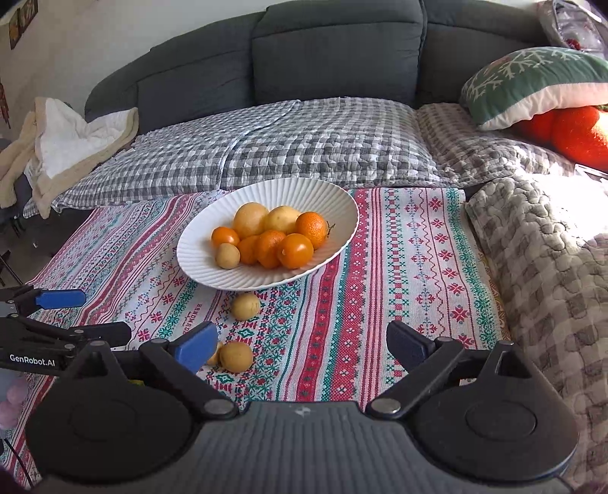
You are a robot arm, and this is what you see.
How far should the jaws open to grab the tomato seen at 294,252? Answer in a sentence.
The real-world width of the tomato seen at 294,252 is close to 3.3 centimetres.
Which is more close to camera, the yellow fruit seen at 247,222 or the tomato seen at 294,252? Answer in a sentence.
When the yellow fruit seen at 247,222 and the tomato seen at 294,252 are compared by distance to the camera, the closer is the tomato.
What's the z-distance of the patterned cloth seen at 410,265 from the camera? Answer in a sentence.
Relative to the camera, the patterned cloth seen at 410,265 sits at a depth of 27.7 centimetres.
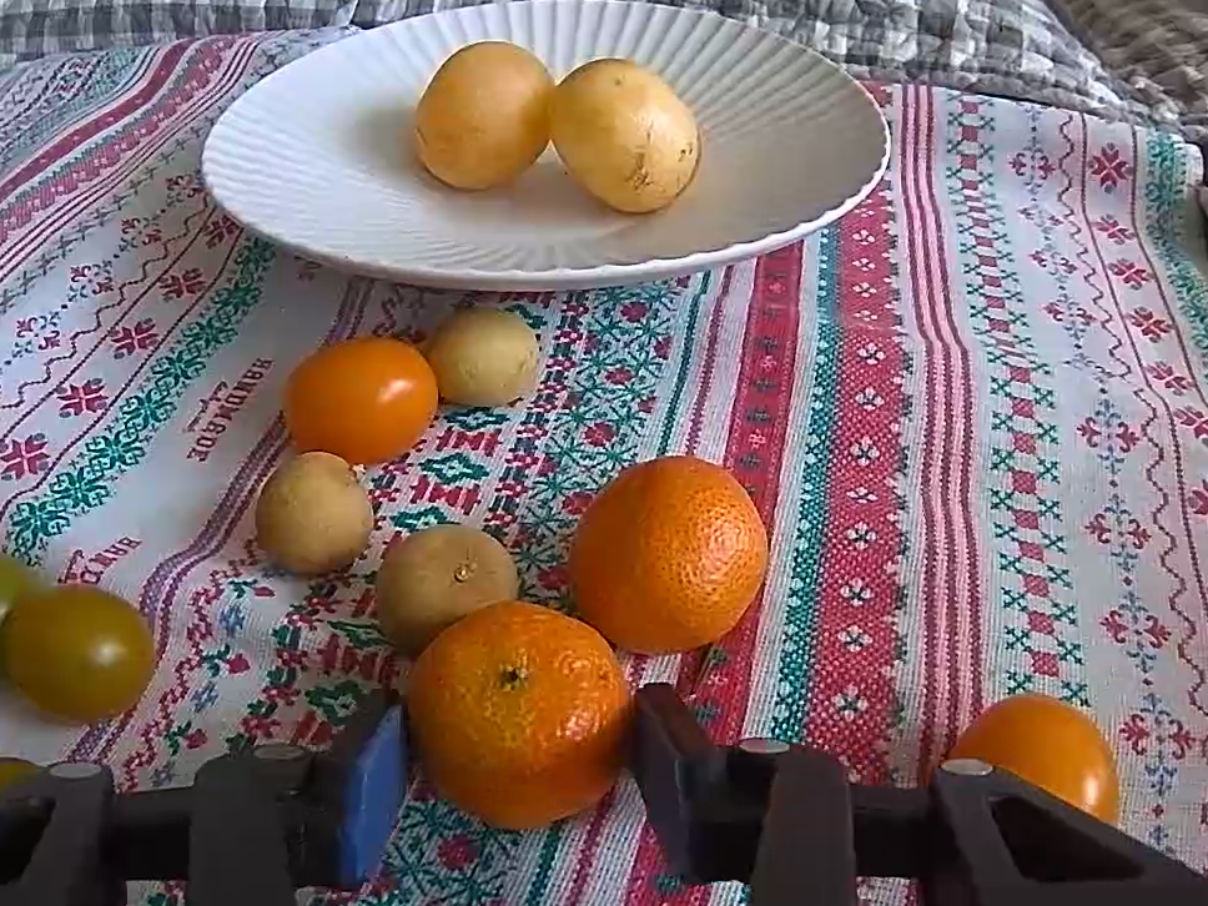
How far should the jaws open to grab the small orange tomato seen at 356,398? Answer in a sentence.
The real-world width of the small orange tomato seen at 356,398 is close to 3.6 centimetres.
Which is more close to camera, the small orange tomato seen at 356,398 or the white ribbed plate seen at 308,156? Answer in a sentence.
When the small orange tomato seen at 356,398 and the white ribbed plate seen at 308,156 are compared by distance to the camera, the closer is the small orange tomato.
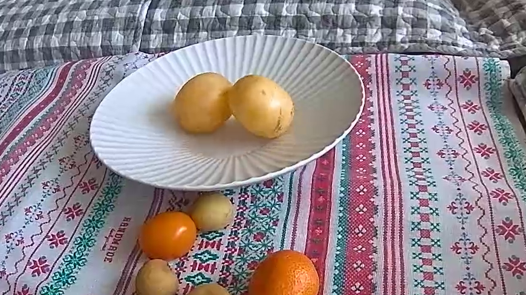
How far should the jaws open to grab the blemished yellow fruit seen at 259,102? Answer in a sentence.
The real-world width of the blemished yellow fruit seen at 259,102 is close to 5.2 centimetres.
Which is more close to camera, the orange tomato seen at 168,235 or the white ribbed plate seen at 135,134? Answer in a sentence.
When the orange tomato seen at 168,235 and the white ribbed plate seen at 135,134 are compared by distance to the camera, the closer is the orange tomato.
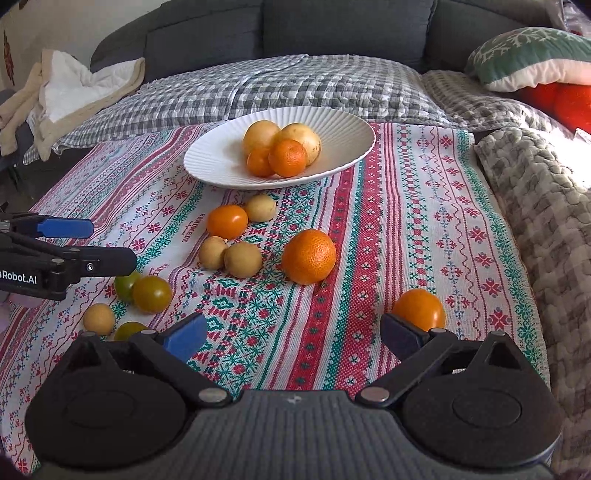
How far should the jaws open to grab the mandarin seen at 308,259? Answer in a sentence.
The real-world width of the mandarin seen at 308,259 is close to 3.4 centimetres.
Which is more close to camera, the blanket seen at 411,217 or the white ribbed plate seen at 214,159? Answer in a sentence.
When the blanket seen at 411,217 and the white ribbed plate seen at 214,159 are compared by distance to the camera, the closer is the blanket.
